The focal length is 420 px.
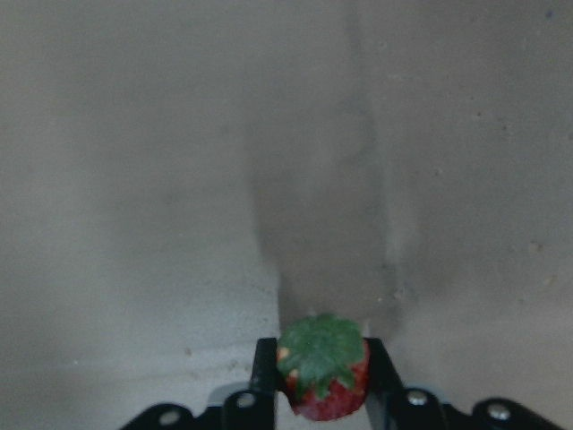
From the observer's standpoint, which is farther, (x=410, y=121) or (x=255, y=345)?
(x=255, y=345)

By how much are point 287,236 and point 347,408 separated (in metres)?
0.062

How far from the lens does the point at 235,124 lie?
5.88 inches

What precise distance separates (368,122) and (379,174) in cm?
1.9

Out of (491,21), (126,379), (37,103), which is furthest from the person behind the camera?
(126,379)

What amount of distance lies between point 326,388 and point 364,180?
0.071 metres

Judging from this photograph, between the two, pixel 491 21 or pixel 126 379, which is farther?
pixel 126 379

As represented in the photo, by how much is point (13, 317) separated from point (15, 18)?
11.8cm

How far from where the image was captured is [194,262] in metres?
0.161

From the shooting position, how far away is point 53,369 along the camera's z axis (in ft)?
0.585

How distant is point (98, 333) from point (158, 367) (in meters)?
0.028

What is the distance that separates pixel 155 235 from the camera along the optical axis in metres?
0.161

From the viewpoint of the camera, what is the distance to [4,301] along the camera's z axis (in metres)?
0.173

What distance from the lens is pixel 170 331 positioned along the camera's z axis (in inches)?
6.65

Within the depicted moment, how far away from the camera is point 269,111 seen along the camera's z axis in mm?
147

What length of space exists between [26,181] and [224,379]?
111 millimetres

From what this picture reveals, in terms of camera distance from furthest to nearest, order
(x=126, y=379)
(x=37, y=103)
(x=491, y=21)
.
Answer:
(x=126, y=379)
(x=37, y=103)
(x=491, y=21)

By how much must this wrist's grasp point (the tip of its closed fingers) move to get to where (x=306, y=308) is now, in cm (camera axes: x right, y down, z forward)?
(-0.5, -2.2, 0.0)

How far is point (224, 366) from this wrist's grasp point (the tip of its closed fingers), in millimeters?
39

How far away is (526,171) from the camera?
5.63 inches

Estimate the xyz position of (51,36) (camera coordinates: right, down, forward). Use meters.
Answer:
(-0.085, -0.065, 0.149)

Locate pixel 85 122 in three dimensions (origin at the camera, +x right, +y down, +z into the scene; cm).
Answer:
(-7.5, -3.5, 15.4)

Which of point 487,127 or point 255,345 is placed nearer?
point 487,127

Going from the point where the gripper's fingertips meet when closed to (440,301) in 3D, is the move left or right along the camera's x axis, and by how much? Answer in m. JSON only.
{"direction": "right", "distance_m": 0.045}

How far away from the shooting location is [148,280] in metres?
0.165

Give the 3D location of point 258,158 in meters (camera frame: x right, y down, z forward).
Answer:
(-0.011, -0.021, 0.151)

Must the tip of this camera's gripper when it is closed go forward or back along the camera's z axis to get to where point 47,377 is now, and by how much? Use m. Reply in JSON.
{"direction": "forward", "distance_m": 0.019}
